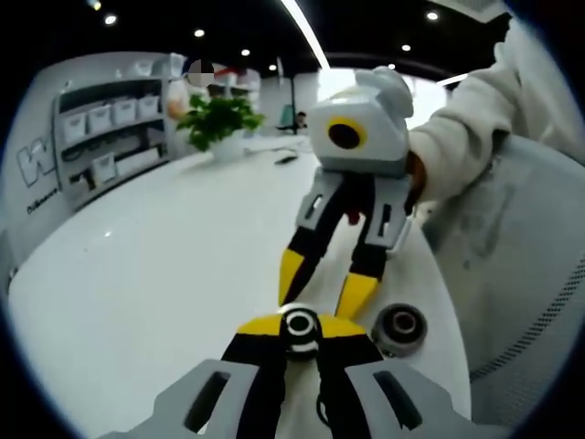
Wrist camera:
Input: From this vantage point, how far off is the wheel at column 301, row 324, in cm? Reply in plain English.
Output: Seen from the camera, the wheel at column 301, row 324 lies at a depth of 11.7cm.
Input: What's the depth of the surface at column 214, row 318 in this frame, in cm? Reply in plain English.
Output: The z-distance from the camera to the surface at column 214, row 318 is 14.1cm.
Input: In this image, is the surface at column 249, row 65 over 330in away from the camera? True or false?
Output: false
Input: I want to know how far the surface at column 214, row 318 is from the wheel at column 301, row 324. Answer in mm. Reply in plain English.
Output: The Euclidean distance from the surface at column 214, row 318 to the wheel at column 301, row 324 measures 78mm.
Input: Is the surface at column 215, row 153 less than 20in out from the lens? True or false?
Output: false
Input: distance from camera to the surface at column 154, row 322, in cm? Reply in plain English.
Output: The estimated depth of the surface at column 154, row 322 from the camera is 12.6cm.
